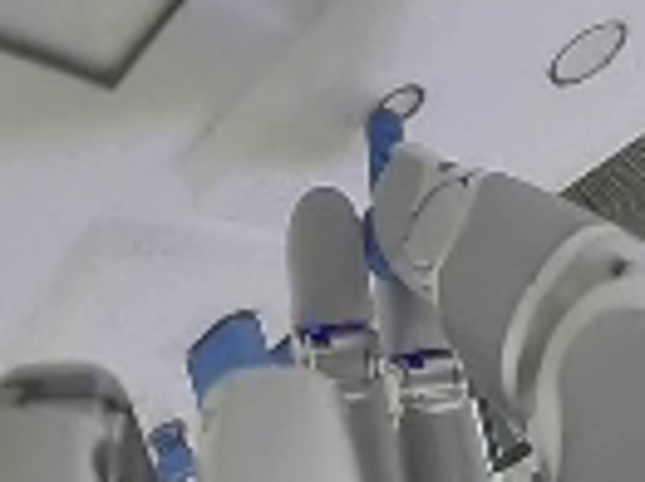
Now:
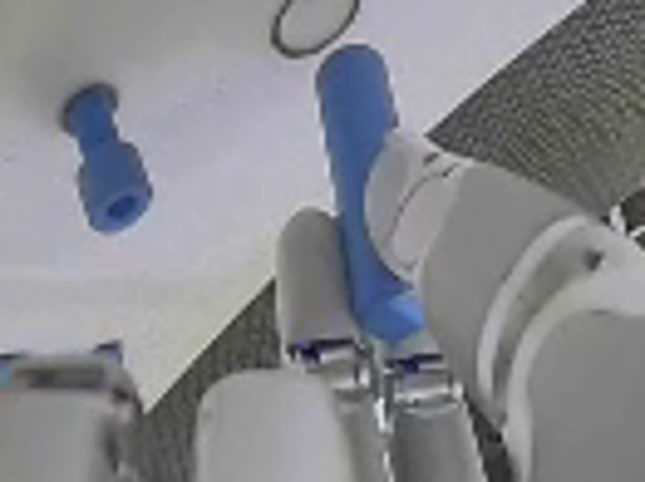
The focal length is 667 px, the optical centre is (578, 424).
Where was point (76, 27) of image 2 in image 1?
[406, 27]
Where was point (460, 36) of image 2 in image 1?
out of view
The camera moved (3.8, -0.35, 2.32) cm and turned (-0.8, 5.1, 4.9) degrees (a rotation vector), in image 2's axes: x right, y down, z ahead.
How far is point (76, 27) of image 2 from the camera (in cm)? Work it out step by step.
In image 1: (406, 27)
Lens distortion: too large to triangulate
Estimated depth ≈ 8.7 cm
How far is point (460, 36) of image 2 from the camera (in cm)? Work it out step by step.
In image 1: out of view, so can't triangulate
Estimated depth ≈ 18.3 cm
